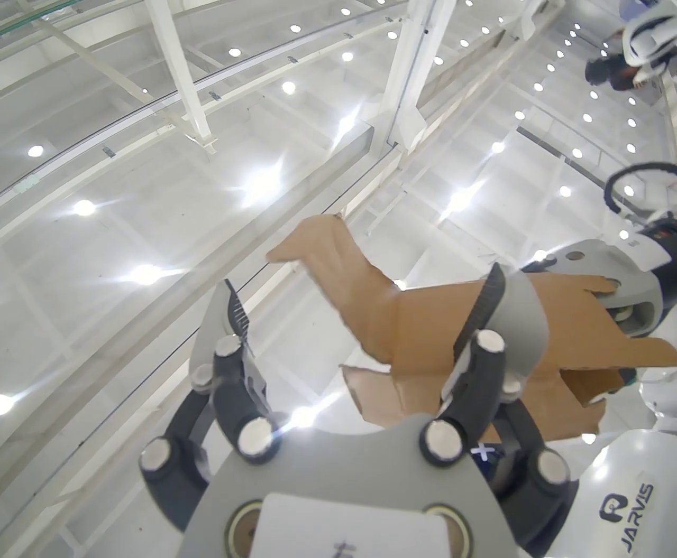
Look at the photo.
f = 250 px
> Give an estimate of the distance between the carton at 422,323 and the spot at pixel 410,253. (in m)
About 4.29 m.
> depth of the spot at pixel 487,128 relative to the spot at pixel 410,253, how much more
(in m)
About 0.76 m.
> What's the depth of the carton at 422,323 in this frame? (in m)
About 0.15 m.
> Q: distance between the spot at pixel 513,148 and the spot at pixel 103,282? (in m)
About 7.47 m.
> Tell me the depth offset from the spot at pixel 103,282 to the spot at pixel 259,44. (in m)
About 0.99 m.
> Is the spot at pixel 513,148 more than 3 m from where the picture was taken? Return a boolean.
True
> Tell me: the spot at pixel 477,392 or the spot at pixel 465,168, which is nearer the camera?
The spot at pixel 477,392.
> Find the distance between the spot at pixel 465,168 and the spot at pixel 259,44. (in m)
About 4.51 m.
